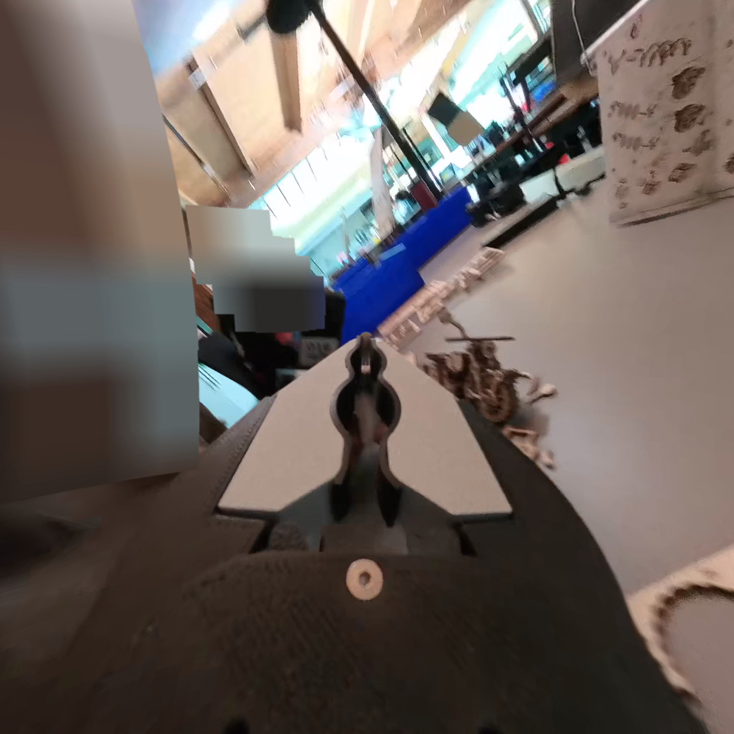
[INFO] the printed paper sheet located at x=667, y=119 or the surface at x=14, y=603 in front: the surface at x=14, y=603
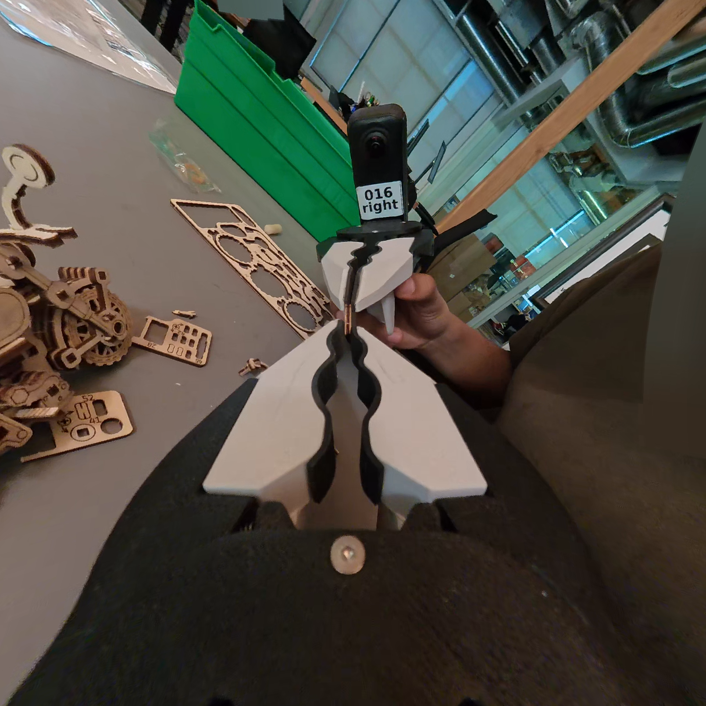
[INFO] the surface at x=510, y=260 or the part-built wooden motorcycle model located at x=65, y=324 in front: the part-built wooden motorcycle model located at x=65, y=324
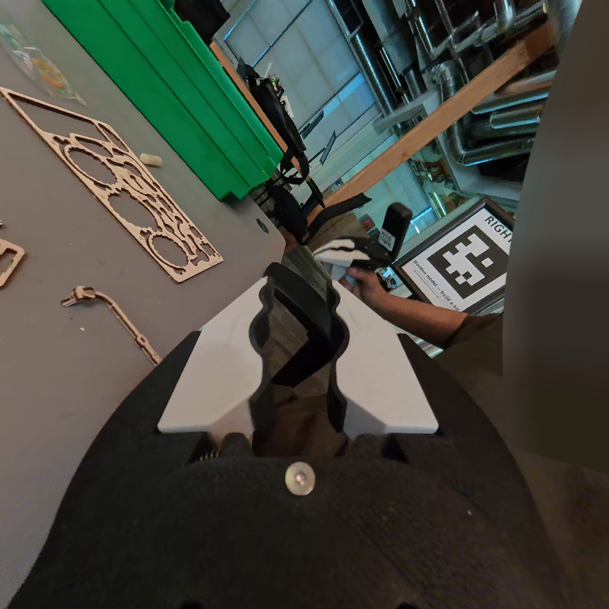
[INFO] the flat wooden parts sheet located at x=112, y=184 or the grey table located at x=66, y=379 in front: the grey table
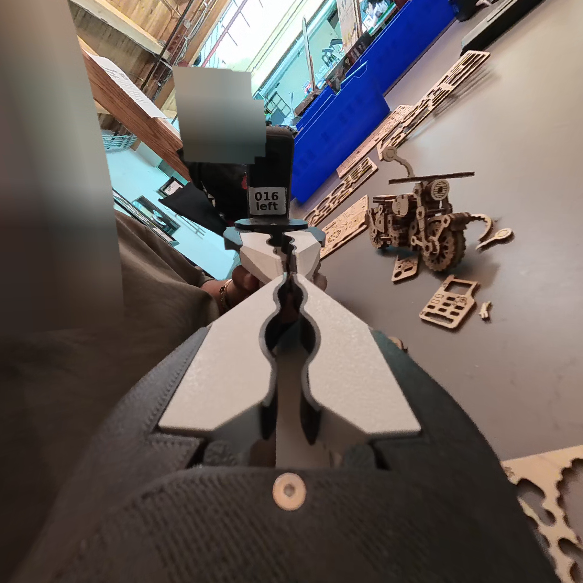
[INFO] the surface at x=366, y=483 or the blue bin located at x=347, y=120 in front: the surface at x=366, y=483
